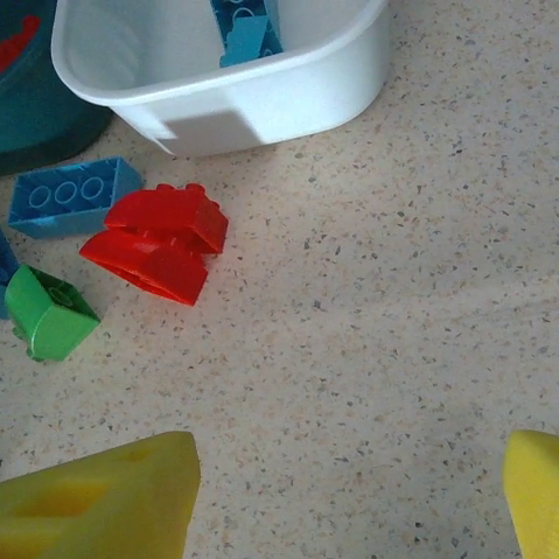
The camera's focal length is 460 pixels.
Say the move that gets the fingers lined up with the white tub located at (137, 57). Measure in cm. Reply in plain English. -> Getting the TCP in line with the white tub located at (137, 57) takes 12.3 centimetres left and 7.4 centimetres up.
Tell me the along-axis distance from the gripper's tips to the red lego located at (155, 242). Measure in cm. Reply in plain English. -> The axial distance from the jaws to the red lego located at (155, 242) is 12.3 centimetres.
wrist cam: the blue lego located at (64, 201) above or below the jaws' center line, how far
Measure in cm. Reply in plain English. -> The tool-frame vertical offset from the gripper line to the blue lego located at (64, 201) comes out to 0.5 centimetres up.
Am I to the right of the blue lego located at (64, 201), meaning I should slide left? -> Yes.
